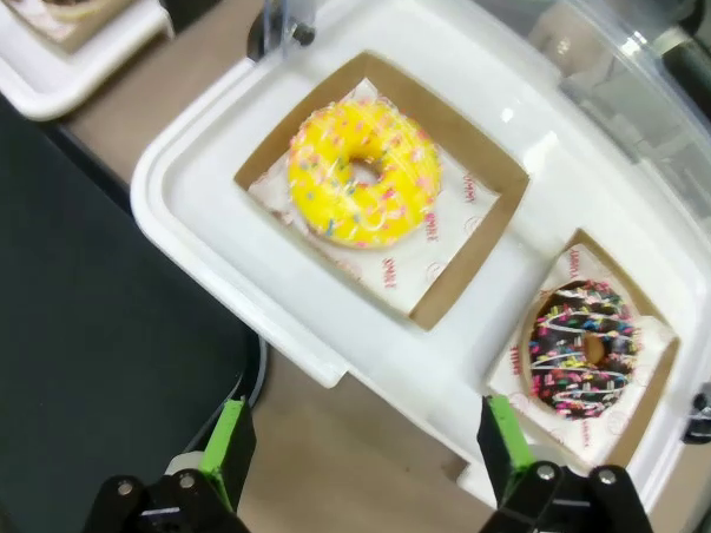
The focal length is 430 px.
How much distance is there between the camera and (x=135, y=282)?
242 millimetres

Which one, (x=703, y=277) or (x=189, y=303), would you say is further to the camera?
(x=703, y=277)

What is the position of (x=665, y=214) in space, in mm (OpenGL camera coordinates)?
(286, 50, -317)

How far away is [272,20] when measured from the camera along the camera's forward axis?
220 mm

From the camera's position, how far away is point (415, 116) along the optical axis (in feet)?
0.90

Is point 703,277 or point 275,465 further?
point 703,277

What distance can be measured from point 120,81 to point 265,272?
187mm

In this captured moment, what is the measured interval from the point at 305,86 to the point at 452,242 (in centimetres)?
14.9

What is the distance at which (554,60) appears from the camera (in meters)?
0.29

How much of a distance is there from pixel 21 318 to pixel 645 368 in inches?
18.11

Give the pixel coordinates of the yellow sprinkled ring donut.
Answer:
(363, 184)

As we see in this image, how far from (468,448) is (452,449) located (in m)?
0.02

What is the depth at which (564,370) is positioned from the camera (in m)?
0.23

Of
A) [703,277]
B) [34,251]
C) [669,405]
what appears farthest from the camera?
[703,277]

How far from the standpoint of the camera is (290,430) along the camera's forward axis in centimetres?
24.2

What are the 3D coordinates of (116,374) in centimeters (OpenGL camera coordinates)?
(-14.9, -6.7, -22.9)

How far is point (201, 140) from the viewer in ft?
0.81

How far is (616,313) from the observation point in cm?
24.5
